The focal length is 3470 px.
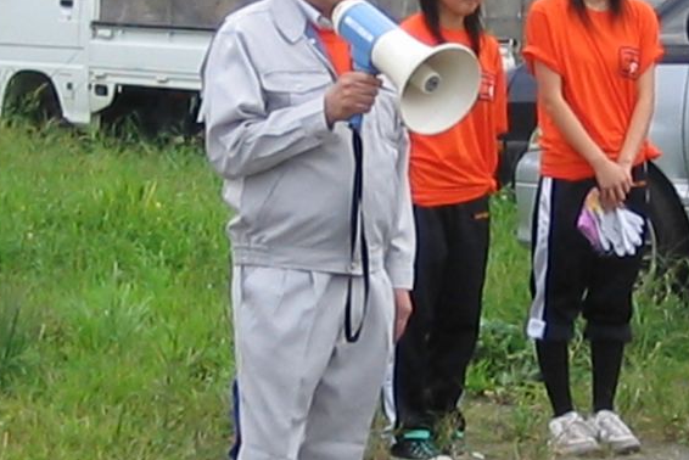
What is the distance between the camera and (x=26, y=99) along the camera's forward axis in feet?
72.8

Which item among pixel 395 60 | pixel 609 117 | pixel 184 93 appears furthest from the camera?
pixel 184 93

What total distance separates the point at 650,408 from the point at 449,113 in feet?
16.1

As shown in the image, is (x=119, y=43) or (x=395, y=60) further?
(x=119, y=43)

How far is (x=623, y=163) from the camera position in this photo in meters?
11.1

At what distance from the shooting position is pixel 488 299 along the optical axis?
1437 cm

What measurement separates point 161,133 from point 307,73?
14.0 m

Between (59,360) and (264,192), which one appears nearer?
(264,192)

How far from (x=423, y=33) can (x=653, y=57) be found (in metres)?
0.86

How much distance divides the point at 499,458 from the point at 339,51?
3.75 metres

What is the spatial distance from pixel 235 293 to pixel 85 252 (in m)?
7.67

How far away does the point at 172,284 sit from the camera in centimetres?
1466

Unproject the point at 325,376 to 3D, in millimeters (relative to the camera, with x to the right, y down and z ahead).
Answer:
(-42, 330, 7809)

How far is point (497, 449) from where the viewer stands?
453 inches

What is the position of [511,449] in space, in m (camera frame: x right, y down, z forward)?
(0.55, 0.72, 11.44)

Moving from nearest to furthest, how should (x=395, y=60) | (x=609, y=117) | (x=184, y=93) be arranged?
(x=395, y=60)
(x=609, y=117)
(x=184, y=93)

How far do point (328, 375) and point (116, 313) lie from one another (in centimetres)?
562

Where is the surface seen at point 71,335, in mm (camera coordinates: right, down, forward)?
(-1028, 396, 13077)

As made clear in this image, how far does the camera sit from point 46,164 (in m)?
18.1

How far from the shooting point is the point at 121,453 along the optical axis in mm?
10791

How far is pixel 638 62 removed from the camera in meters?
11.2

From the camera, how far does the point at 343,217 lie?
25.2 ft

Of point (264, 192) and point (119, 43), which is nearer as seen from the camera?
point (264, 192)
